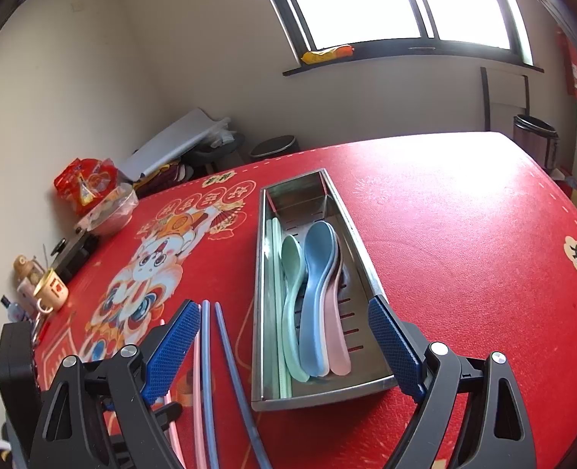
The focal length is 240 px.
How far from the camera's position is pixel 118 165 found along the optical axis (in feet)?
2.933

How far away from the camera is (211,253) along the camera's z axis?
12.77 inches

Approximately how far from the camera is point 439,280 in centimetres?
17.9

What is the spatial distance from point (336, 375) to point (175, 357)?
0.120m

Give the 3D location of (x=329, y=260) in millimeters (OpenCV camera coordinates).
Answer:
(36, 23, 204)

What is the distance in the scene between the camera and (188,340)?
0.311 feet

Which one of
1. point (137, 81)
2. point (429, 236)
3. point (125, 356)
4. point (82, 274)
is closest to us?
point (125, 356)

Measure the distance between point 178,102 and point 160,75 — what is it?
238mm

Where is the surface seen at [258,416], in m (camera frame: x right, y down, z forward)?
(-0.022, 0.138, 0.140)

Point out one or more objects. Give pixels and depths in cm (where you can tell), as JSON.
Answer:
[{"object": "steel tray", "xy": [362, 250], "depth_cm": 18.5}, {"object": "red snack bag", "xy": [83, 181], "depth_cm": 63.0}, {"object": "foil-covered bowl", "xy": [110, 212]}, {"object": "mug", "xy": [51, 292]}, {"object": "green spoon", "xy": [291, 292], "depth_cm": 20.2}, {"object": "blue spoon", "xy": [318, 284], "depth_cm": 18.7}]

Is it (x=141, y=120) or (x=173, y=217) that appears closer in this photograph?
(x=173, y=217)

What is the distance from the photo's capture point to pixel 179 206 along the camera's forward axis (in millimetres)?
518

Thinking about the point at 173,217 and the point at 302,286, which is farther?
the point at 173,217

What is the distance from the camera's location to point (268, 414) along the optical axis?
14.0cm

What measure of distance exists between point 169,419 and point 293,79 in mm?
1264

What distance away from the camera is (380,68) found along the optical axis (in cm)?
84.8

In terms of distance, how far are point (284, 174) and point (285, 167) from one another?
0.033m

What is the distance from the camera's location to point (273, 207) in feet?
1.127
